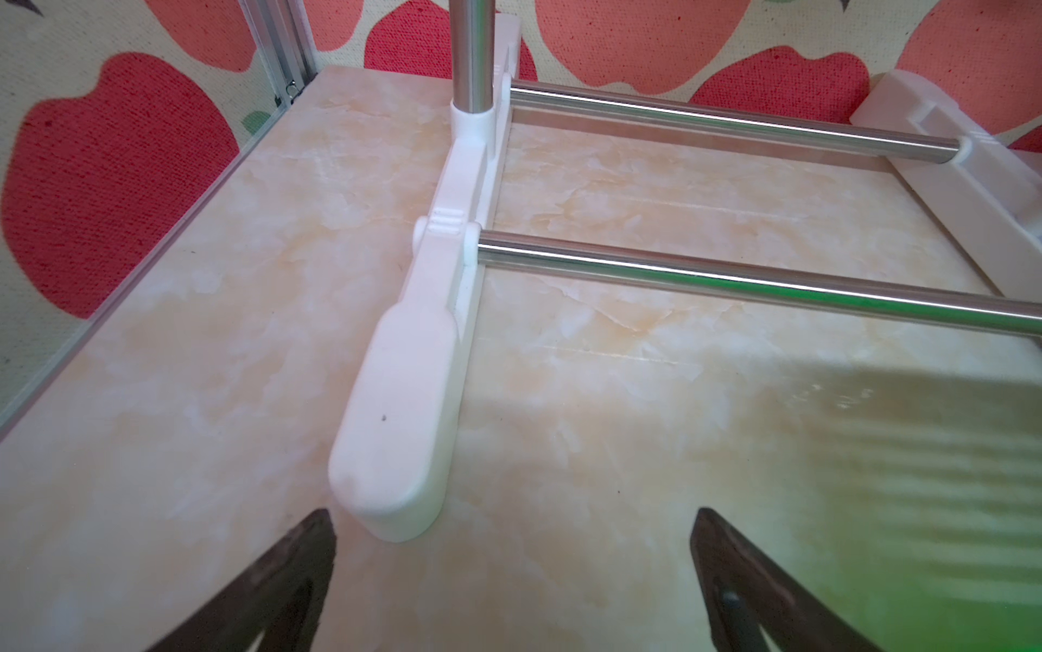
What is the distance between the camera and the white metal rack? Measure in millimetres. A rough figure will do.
114mm
